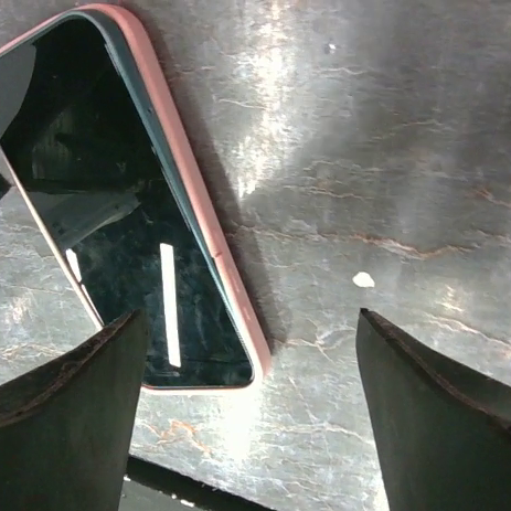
approach-axis distance from fingertips to the pink phone case at (209, 229)	1.4 in.
hand lateral shift for the pink phone case at (209, 229)	0.6 in to the left.
